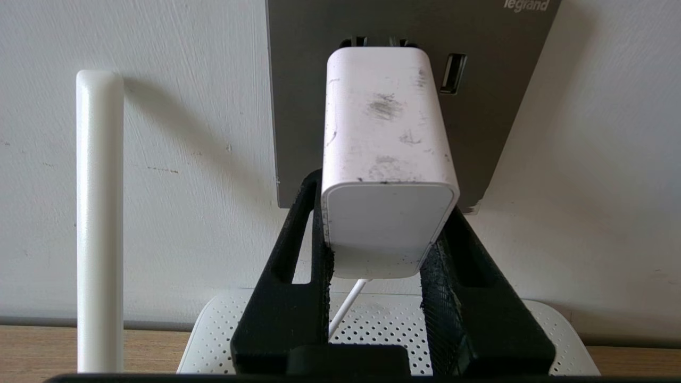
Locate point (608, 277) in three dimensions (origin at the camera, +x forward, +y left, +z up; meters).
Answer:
(0.195, -0.153, -0.046)

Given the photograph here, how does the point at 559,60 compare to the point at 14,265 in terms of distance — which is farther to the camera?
the point at 14,265

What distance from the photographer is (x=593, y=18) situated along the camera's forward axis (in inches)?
4.33

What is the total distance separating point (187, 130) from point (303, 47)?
62 millimetres

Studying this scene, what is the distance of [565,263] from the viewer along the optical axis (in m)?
0.19

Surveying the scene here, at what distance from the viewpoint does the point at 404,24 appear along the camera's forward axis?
10.3 centimetres

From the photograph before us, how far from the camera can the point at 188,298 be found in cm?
20.8

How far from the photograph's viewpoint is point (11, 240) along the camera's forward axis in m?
0.18

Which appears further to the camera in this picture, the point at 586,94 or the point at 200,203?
the point at 200,203

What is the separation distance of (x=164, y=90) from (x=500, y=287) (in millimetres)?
128

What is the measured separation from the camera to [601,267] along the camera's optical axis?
0.19m

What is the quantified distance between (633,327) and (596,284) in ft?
0.22

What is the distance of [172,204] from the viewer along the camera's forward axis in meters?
0.16

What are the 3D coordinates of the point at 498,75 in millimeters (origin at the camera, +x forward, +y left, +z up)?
(114, -52, 40)

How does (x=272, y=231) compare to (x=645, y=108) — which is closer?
(x=645, y=108)

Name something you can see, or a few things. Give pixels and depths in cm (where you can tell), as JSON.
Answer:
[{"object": "perforated flat white router", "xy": [367, 325], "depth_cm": 20.3}, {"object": "small white rounded adapter", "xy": [385, 159]}]

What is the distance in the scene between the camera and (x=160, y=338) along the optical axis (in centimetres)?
21.6

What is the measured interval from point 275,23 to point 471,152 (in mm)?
84
